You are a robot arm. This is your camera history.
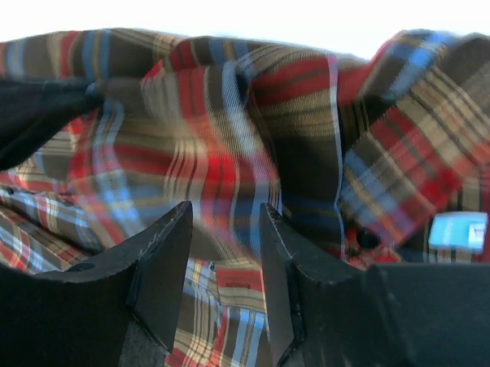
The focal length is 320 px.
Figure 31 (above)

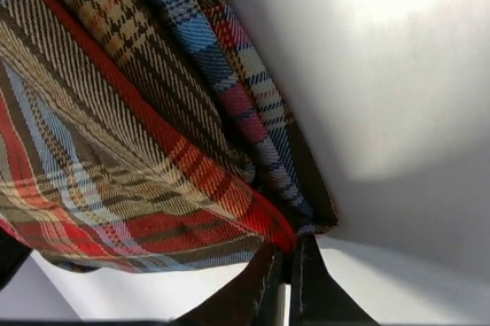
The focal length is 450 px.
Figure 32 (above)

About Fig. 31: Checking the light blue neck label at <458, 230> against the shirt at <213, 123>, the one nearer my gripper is the shirt.
